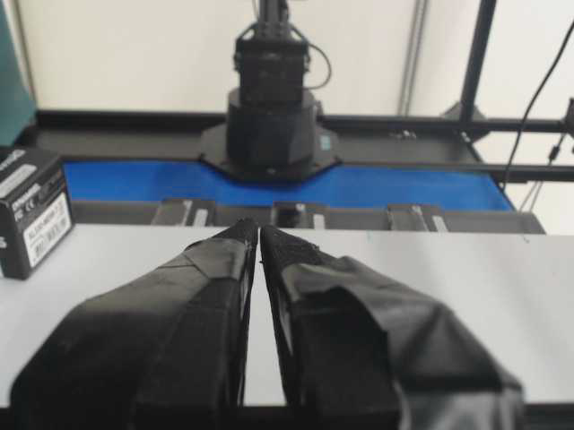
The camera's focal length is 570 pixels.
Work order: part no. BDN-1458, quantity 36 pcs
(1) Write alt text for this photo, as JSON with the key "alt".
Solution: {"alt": "Two dark gripper fingers over a white surface, with a small black labelled box at the left and black equipment behind"}
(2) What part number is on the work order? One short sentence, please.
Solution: The part number is BDN-1458.
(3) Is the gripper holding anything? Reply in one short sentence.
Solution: No, the gripper isn't holding anything.
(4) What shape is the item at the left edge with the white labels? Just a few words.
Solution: a rectangular box
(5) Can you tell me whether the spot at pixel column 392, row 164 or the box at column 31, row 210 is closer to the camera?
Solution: The box at column 31, row 210
